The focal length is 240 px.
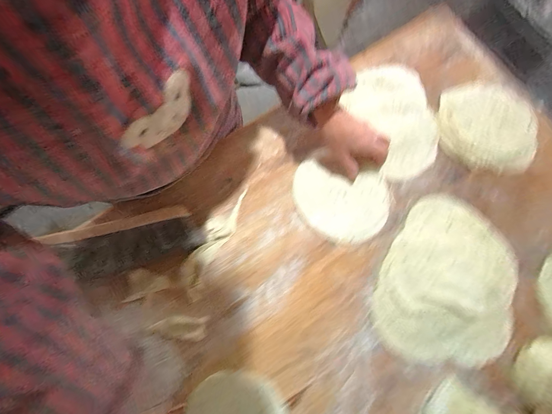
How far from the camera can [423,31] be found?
1.692ft

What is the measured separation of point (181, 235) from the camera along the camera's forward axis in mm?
401

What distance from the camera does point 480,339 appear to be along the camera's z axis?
389 millimetres

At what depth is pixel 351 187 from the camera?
0.438 metres

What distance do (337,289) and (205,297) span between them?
8.61 inches

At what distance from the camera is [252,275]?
412 mm

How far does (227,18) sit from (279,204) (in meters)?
0.281

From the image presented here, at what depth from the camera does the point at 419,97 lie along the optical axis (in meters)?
0.475

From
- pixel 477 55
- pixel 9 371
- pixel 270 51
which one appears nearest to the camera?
pixel 9 371

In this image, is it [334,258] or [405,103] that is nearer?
[334,258]

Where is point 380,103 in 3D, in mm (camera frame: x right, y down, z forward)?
(199, -199, 468)

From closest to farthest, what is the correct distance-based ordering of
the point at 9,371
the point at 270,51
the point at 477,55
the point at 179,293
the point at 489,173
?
the point at 9,371
the point at 270,51
the point at 179,293
the point at 489,173
the point at 477,55

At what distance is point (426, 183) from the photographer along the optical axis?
450 mm

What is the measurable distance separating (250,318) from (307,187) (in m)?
0.242

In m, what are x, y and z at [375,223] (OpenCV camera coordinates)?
(0.174, 0.028, 0.428)

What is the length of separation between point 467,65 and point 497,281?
42.3 centimetres

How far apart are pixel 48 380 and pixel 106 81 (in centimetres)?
25.9

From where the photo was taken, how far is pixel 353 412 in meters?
0.369

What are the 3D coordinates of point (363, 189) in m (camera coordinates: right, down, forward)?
(0.156, -0.031, 0.438)

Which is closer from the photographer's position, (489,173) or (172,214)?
(172,214)

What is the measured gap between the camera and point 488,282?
396 millimetres

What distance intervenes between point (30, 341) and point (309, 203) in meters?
0.370
